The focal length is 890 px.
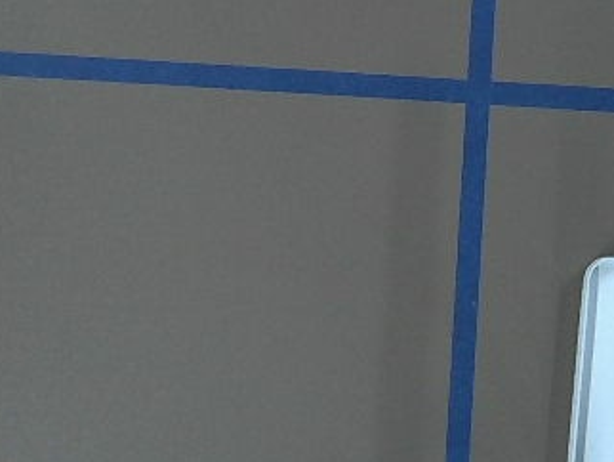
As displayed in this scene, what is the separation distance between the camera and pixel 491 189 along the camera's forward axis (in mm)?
366

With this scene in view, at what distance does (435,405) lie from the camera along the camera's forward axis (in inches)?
14.67

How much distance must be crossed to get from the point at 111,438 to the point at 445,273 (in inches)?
6.10

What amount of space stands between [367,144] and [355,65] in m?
0.03

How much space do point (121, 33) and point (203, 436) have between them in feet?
0.56

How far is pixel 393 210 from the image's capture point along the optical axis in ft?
1.21

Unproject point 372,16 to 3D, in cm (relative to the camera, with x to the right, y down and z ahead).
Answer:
(2.7, -9.0, 36.6)

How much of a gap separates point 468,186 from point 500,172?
15 millimetres

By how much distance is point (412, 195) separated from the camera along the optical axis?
1.210ft

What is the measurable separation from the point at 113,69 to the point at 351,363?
15.8cm

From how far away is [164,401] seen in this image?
382mm

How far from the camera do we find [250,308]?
37.7 centimetres

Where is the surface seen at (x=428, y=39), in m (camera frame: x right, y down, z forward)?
(0.051, -0.080, 0.365)

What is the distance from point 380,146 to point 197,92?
80mm

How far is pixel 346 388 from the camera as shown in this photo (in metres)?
0.38

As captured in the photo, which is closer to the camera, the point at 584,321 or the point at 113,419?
the point at 584,321

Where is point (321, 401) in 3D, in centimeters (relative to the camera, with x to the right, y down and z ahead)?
(0.6, 7.1, 37.7)

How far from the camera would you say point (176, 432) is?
38.2 centimetres

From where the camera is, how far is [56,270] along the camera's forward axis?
38.3 centimetres
